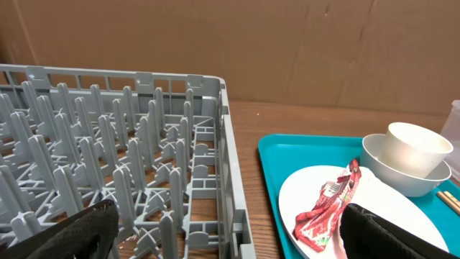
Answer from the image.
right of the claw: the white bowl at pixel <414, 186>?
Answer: yes
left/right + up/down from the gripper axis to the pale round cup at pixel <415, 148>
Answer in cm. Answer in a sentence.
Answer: To line the gripper up with the pale round cup at pixel <415, 148> in its own frame, it should move 25.0cm to the right and 8.8cm down.
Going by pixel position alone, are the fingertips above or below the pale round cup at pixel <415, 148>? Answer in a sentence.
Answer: In the 2D image, the fingertips are below the pale round cup at pixel <415, 148>.
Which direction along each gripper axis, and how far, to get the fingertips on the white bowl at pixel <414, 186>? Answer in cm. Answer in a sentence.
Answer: The fingertips will meet the white bowl at pixel <414, 186> after a gripper-frame move of 25.9cm to the right, 14.2cm down and 18.6cm forward.
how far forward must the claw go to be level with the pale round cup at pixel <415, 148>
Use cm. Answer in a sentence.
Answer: Depth-wise, along the approach, the pale round cup at pixel <415, 148> lies in front of the fingers by 19.8cm.
